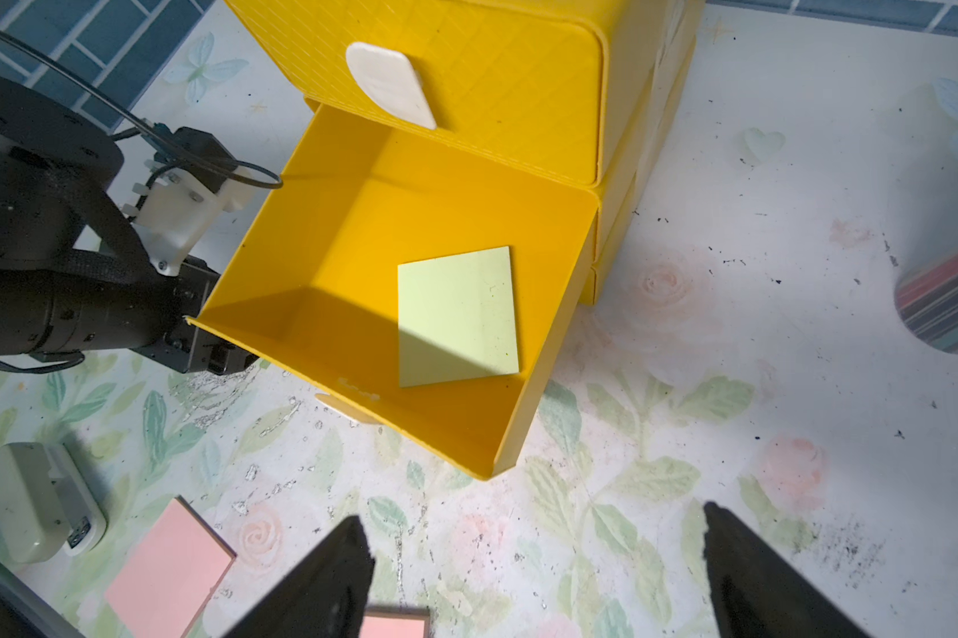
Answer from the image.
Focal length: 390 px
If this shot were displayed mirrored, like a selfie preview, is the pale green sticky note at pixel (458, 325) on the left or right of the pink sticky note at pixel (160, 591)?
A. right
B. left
B. left
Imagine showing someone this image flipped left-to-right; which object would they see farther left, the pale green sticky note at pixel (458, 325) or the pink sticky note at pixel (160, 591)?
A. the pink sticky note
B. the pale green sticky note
B. the pale green sticky note
